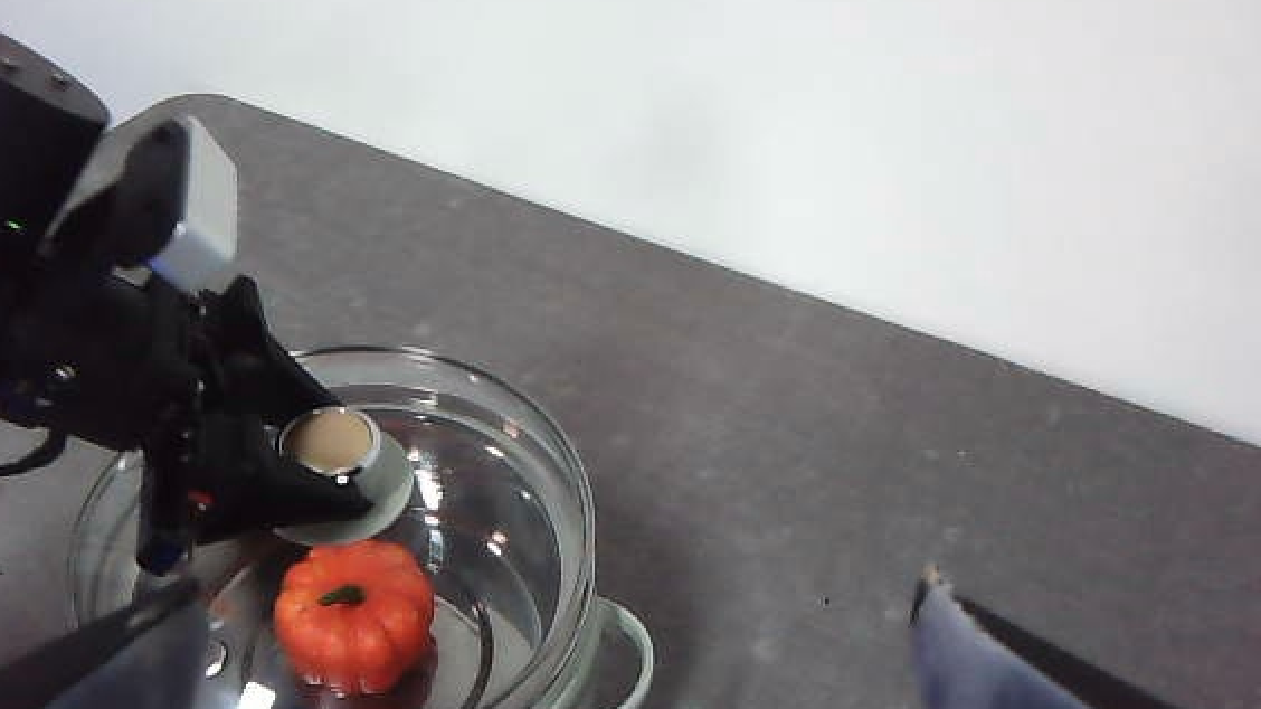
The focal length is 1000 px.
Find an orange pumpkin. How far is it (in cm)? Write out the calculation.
Position in the image: (354, 609)
Edge pixels: (276, 618), (430, 618)
Apparent size = 430 − 276 = 154 px
Actual size ≈ 7.6 cm
Distance from the camera = focal length × actual size ÷ apparent size = 1000 × 7.6 ÷ 154 = 49.4 cm
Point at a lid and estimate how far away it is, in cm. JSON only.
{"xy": [492, 524], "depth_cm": 55.8}
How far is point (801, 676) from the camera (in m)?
0.602
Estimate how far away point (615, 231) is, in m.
0.907
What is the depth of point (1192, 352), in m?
0.733
